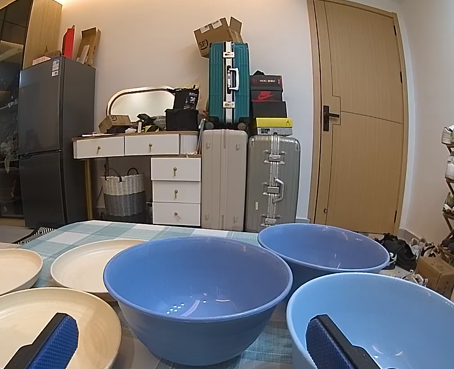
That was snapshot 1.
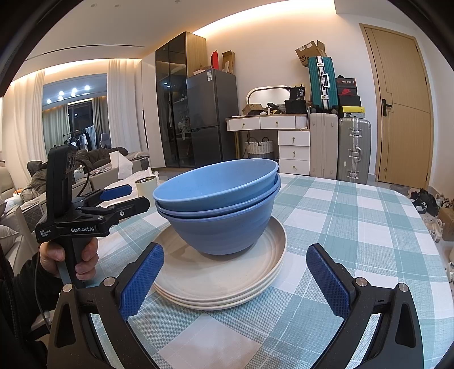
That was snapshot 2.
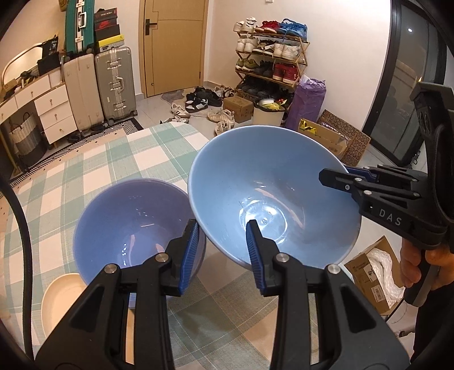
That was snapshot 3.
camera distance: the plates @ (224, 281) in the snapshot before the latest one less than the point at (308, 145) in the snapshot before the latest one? yes
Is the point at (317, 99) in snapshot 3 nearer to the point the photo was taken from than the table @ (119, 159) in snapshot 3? no
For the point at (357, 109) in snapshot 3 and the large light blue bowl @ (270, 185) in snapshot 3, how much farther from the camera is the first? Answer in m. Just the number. 1.04
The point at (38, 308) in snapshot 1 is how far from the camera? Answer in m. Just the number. 0.27
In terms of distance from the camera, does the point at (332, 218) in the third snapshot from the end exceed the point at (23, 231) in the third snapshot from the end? yes
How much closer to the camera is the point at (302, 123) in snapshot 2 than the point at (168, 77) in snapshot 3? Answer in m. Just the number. 0.56
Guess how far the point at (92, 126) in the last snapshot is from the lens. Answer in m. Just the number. 1.56
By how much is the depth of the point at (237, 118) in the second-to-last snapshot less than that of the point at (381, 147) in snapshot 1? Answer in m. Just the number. 0.40
